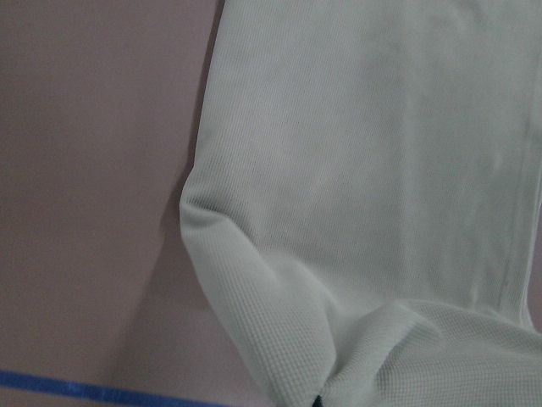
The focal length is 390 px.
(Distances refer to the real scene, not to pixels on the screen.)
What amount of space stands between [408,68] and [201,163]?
0.617 ft

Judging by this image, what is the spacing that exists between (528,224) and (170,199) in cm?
31.0

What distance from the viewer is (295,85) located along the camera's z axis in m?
0.283

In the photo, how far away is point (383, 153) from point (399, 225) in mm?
58

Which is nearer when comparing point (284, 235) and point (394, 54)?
point (284, 235)

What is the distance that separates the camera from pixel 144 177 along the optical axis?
25.1cm

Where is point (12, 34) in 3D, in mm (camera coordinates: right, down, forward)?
(-154, -102, 232)

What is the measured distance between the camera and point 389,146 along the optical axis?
0.310 metres

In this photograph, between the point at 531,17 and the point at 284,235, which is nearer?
the point at 284,235

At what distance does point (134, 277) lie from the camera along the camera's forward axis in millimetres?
252

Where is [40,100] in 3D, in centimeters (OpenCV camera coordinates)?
(-13.9, -6.4, 23.7)

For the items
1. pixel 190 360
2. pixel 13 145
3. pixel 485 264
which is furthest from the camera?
pixel 485 264

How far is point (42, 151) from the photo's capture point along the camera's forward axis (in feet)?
0.779

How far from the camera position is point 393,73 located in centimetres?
31.4

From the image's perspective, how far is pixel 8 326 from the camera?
9.18 inches

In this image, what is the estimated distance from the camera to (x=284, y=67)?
11.04 inches

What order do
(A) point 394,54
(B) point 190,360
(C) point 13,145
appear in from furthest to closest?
1. (A) point 394,54
2. (B) point 190,360
3. (C) point 13,145

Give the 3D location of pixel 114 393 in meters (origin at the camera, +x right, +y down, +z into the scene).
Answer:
(-0.099, 0.119, 0.249)

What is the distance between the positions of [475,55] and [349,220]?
192 millimetres

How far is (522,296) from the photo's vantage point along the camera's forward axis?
1.131 feet

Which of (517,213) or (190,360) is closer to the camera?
(190,360)

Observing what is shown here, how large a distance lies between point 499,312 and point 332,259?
0.170 meters

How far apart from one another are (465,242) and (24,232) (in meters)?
0.327
